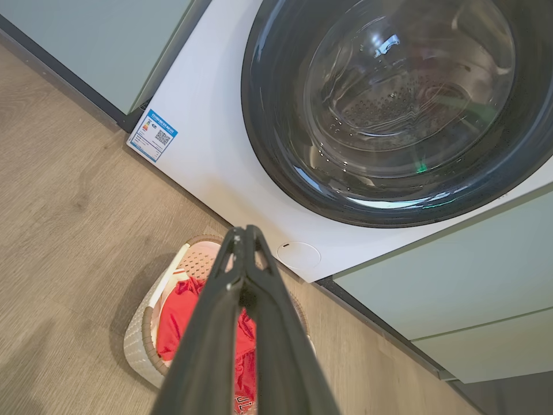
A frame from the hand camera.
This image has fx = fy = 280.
Between pixel 512,194 and pixel 396,302, what's closest to the camera? Answer in a sentence. In the comparison between pixel 512,194 and pixel 396,302, the closer to the camera is pixel 512,194.
From where this photo was taken, how far away is pixel 71,319? Roughly is fine. Answer in a sentence. Pixel 71,319 has a depth from the camera of 41 cm.
How far would I have to move to get from pixel 504,287 to pixel 348,159 in a straight line? Roughly is fine. Tell me briefly. Straight-line distance, pixel 504,287 to pixel 348,159: 56 cm.
Compared with pixel 135,128, is pixel 504,287 farther from the camera? Reply YES or NO. YES
In this image, is pixel 348,159 over 20 cm away from the camera? Reply YES or NO. YES
Camera-to-pixel 536,220 range? Roughly is fine. Answer in a sentence. The distance between the lens and pixel 536,220 is 58 cm.
Please determine how far apart pixel 396,302 and pixel 135,128 are. Roughly is fine. Answer in a sentence. Between pixel 396,302 and pixel 135,128, the distance is 83 cm.
Can you estimate how far pixel 536,220 is from pixel 71,319? Roughly is fine. Answer in a sentence. The estimated distance from pixel 536,220 to pixel 71,319 is 85 cm.
